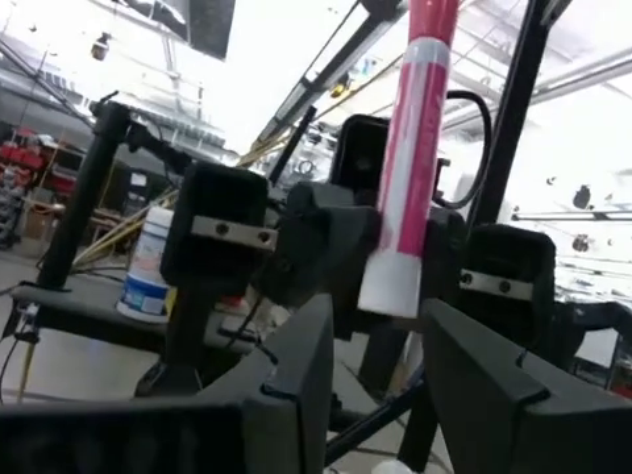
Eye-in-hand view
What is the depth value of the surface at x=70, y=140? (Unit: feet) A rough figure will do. 15
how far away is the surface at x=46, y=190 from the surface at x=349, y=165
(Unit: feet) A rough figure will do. 17
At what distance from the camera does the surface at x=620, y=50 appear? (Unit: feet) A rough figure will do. 8
